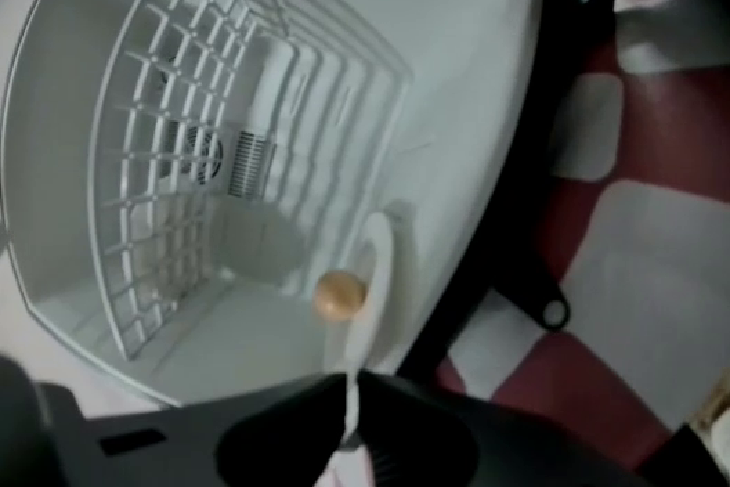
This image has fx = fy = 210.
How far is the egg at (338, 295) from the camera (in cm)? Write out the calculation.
True span ≈ 3.8 cm
Endpoints: (327, 318), (350, 272)
Span in the image = √((350 - 327)² + (318 - 272)²) = 51 px
Depth = focal length · true span / span in the image = 210 · 3.8 / 51 = 15.6 cm
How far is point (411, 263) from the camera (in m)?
0.130
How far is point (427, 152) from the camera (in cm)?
13.0
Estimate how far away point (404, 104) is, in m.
0.211
